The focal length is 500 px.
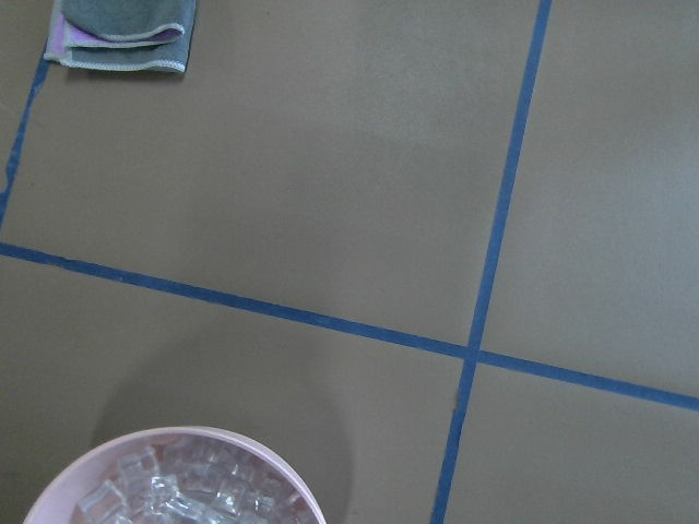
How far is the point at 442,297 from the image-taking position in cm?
40.7

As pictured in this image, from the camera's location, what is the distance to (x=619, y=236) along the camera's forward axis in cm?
41.1

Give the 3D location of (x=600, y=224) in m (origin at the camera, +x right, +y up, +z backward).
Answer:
(0.203, 0.029, -0.411)

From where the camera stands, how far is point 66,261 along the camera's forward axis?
0.412 m

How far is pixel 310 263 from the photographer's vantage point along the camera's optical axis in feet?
1.348

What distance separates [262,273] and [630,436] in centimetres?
31.9

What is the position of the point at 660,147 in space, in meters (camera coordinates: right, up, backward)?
(0.256, 0.093, -0.417)

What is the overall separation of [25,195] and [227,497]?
0.294 m

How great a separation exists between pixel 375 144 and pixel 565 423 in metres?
0.270

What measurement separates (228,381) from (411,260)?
17.5cm

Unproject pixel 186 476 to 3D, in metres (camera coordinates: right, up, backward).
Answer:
(-0.113, -0.149, -0.347)

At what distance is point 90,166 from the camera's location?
16.51 inches

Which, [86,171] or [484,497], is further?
[86,171]

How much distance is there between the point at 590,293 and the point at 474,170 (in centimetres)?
13.6

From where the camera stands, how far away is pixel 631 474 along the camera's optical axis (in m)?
0.394

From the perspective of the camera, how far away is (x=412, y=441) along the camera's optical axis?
1.302ft

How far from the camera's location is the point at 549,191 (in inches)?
16.31

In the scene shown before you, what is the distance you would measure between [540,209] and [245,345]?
26.4 centimetres

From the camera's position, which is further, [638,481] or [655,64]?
[655,64]

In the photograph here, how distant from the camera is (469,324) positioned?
405mm
